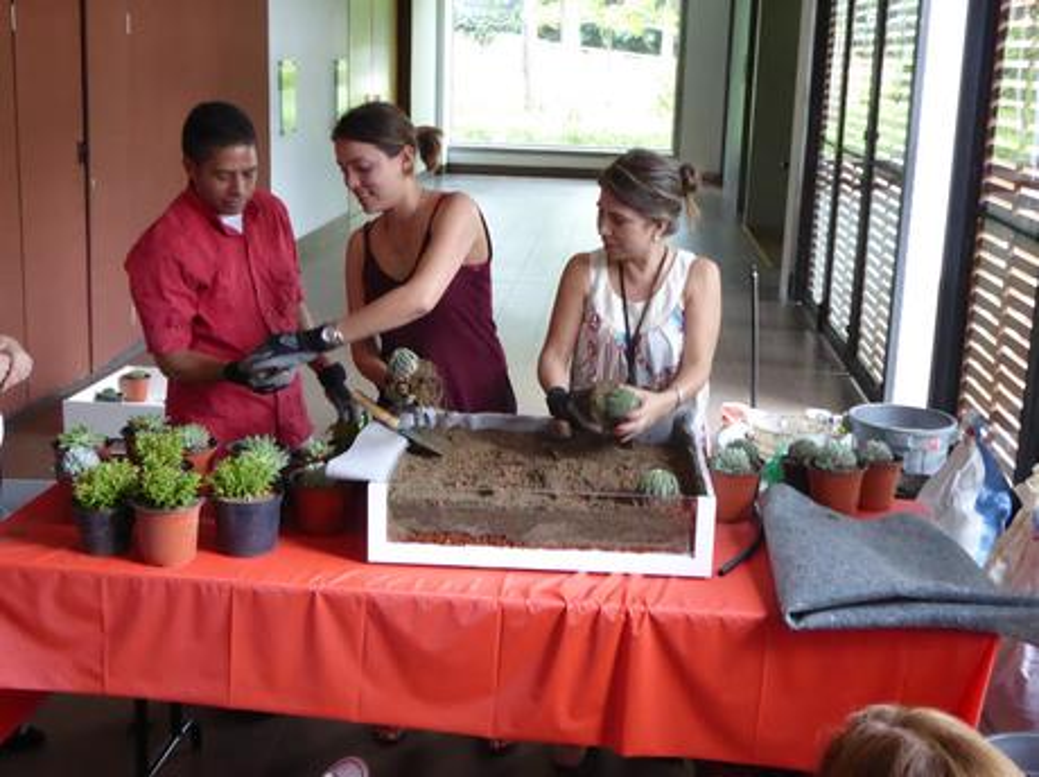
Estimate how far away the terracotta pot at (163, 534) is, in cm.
185.4
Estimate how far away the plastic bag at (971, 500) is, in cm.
257.0
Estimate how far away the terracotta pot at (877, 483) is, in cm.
213.9
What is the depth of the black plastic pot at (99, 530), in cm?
188.8
